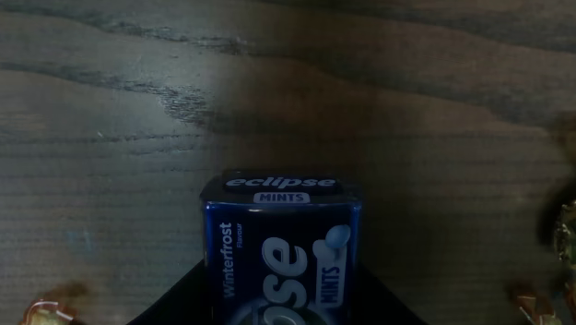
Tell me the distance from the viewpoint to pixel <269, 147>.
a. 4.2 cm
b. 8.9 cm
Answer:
b.
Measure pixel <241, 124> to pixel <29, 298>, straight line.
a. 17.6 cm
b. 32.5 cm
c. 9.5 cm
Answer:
c.
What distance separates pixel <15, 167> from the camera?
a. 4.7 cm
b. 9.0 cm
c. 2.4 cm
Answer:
b.
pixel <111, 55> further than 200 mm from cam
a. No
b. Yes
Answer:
a.
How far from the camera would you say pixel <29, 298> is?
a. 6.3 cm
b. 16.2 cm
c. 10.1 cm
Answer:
c.
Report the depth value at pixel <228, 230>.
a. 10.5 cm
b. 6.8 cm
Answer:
b.
